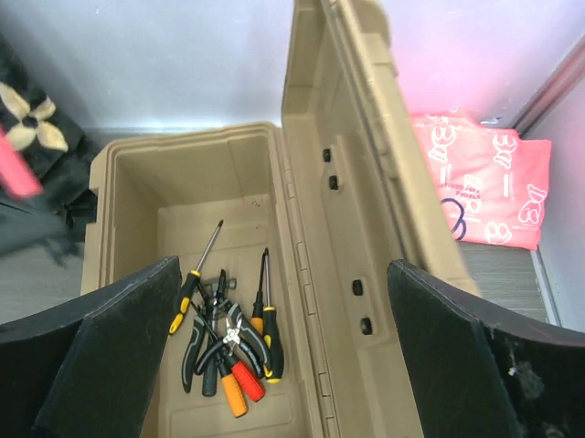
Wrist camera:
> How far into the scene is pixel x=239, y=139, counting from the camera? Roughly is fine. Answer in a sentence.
Pixel x=239, y=139 sits about 49 cm away.
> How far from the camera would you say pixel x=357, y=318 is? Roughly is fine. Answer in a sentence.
The camera is 29 cm from pixel x=357, y=318.
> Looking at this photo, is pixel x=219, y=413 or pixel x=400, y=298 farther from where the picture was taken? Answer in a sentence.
Pixel x=219, y=413 is further away.
